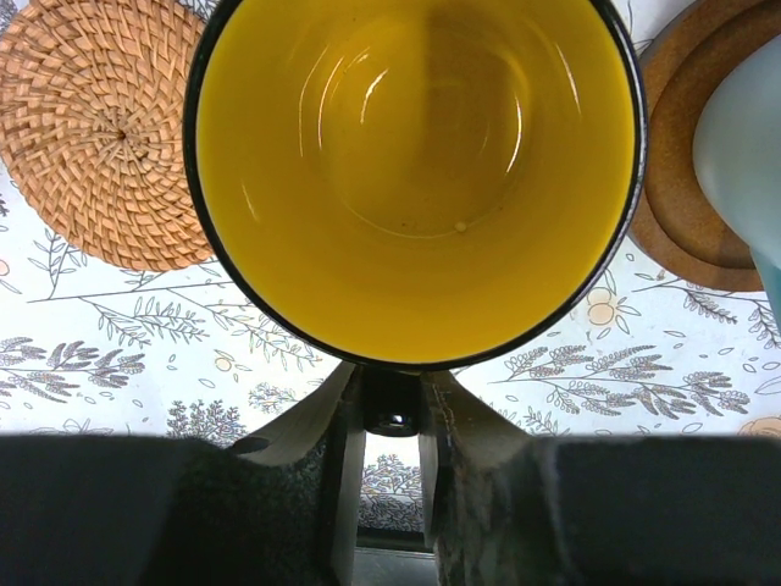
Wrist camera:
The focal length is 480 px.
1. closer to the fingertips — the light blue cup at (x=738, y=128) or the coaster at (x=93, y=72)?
light blue cup
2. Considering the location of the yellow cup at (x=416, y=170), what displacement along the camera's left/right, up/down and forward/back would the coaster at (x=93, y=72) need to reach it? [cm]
11.8 right, 3.7 down, 0.2 back
